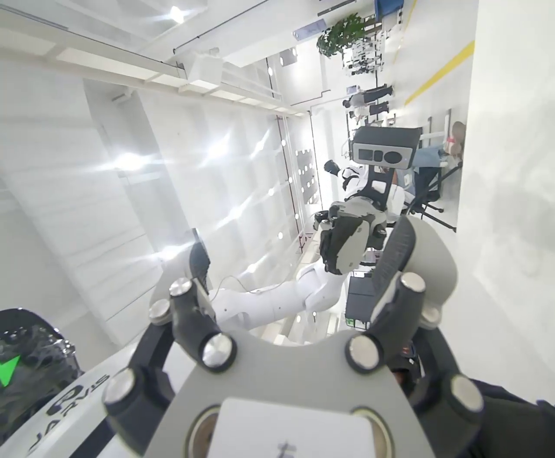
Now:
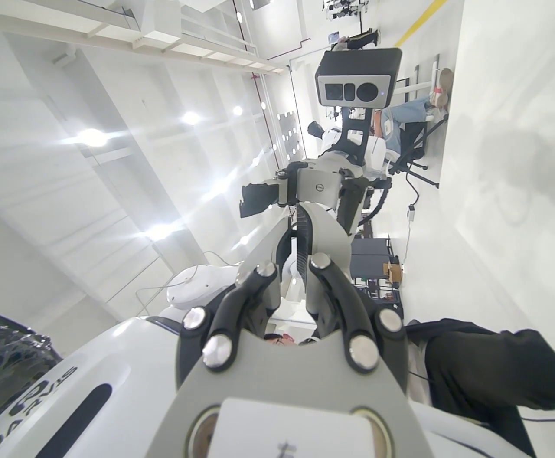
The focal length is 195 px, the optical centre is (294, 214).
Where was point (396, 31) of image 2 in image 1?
[409, 87]
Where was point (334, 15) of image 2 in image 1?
[352, 73]
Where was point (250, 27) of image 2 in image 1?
[278, 80]
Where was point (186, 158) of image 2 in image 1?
[207, 184]
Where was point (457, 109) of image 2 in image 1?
[470, 167]
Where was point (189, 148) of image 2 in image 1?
[212, 175]
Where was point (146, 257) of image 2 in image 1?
[153, 277]
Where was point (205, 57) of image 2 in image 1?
[237, 101]
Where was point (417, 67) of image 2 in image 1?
[430, 119]
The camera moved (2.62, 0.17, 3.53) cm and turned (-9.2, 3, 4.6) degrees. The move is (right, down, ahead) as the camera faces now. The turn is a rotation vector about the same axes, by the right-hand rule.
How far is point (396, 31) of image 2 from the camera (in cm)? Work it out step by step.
Match in image 1: (409, 87)
Lens distortion: small
With the camera's turn undone = (409, 87) rotated by (9.2, -3, -4.6) degrees = (397, 32)
Shift in x = 397 - 396 = 1 px, too small to triangulate
Depth ~ 334.2 cm
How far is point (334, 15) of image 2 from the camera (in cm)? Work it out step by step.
Match in image 1: (352, 73)
Lens distortion: small
With the camera's turn undone = (352, 73) rotated by (9.2, -3, -4.6) degrees = (334, 16)
Shift in y = 16 - 15 = 1 px, too small to triangulate
Depth ~ 513.5 cm
